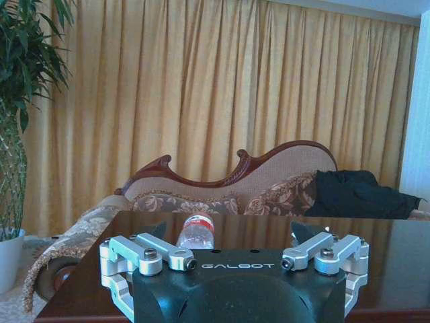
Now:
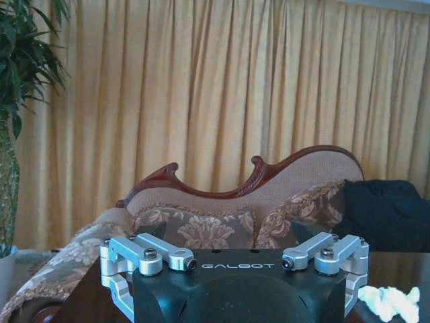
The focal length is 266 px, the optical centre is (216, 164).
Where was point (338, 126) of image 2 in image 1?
[318, 123]
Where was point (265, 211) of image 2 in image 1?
[248, 198]
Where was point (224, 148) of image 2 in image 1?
[213, 142]
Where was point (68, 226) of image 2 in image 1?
[69, 214]
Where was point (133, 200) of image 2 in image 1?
[130, 188]
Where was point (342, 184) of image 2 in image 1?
[315, 174]
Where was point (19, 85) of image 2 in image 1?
[29, 83]
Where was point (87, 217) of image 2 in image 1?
[86, 205]
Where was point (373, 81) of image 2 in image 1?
[350, 82]
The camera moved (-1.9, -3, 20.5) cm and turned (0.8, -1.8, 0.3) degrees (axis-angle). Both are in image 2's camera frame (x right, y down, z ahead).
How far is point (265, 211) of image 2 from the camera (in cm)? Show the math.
In image 1: (248, 198)
Lens distortion: small
Corrected for the turn = (248, 198) rotated by (-0.8, 1.8, -0.3) degrees = (257, 202)
Shift in y = 202 - 211 = -9 px, too small to triangulate
Estimated depth ≈ 165.3 cm
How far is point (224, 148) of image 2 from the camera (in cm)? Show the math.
In image 1: (213, 142)
Lens distortion: small
Corrected for the turn = (213, 142) rotated by (-0.8, 1.8, -0.3) degrees = (221, 146)
Shift in x = 221 - 224 = -3 px, too small to triangulate
Estimated depth ≈ 228.9 cm
